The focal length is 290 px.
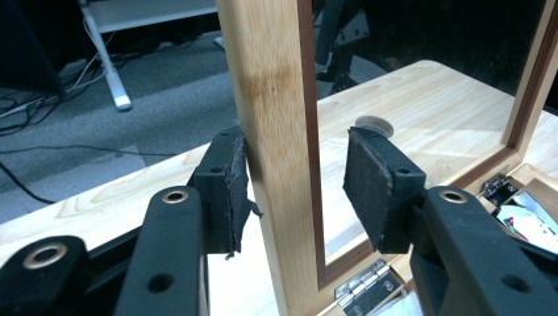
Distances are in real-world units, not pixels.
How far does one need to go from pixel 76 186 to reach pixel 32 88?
1.935ft

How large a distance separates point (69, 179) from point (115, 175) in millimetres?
171

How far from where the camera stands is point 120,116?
1401mm

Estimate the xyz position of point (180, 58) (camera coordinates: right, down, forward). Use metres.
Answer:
(-0.634, -0.645, 1.840)

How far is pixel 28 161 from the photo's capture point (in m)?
1.172

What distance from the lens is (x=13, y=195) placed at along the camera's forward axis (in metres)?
1.061

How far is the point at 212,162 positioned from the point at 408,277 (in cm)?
13.4

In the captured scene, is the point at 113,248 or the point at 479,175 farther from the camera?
the point at 479,175

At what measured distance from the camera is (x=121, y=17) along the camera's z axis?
1.516m

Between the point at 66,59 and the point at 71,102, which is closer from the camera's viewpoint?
the point at 71,102

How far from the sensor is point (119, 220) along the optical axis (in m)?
0.258

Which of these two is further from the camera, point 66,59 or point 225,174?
point 66,59

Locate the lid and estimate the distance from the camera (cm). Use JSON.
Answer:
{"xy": [280, 132], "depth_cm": 8.9}

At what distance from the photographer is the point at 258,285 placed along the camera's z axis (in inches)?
8.79

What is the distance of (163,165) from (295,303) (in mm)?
230

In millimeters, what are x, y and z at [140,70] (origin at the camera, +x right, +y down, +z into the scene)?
(-842, -533, 1723)

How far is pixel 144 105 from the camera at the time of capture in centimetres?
147.3

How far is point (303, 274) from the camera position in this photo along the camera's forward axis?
0.127 meters
